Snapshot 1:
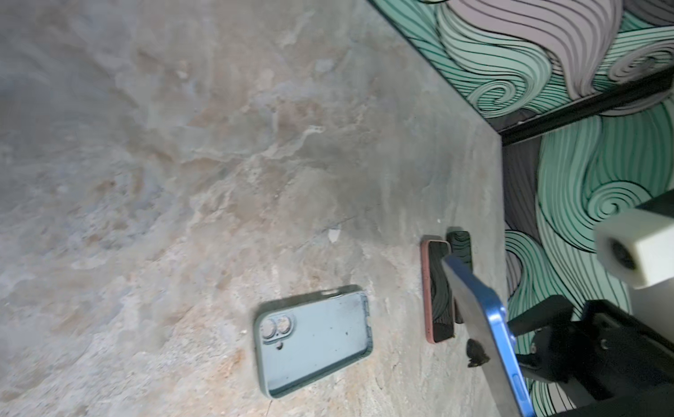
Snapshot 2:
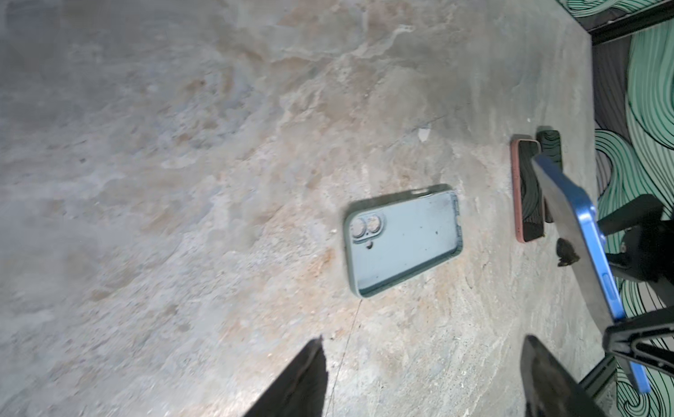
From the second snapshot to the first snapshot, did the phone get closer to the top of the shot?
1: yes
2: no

2

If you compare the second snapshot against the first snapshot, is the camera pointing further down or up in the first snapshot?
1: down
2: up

2

